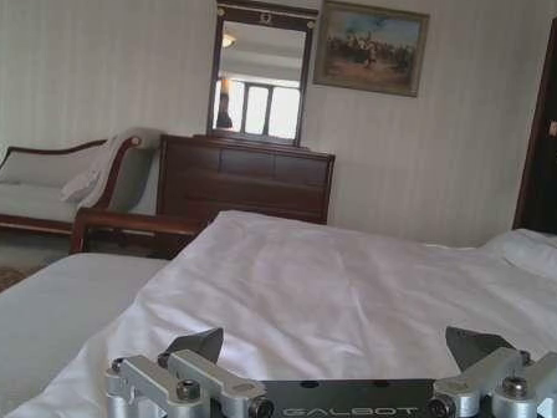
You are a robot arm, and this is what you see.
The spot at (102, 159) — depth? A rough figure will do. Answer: Around 3.1 metres.
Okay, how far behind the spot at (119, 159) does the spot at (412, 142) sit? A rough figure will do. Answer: The spot at (412, 142) sits 0.7 metres further back.
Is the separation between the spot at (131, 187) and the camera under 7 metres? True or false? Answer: True.
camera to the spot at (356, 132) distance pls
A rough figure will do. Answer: 3.8 metres.
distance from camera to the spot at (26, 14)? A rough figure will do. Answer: Around 3.6 metres.
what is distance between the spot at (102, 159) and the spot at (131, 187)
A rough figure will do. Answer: My estimate is 0.3 metres.
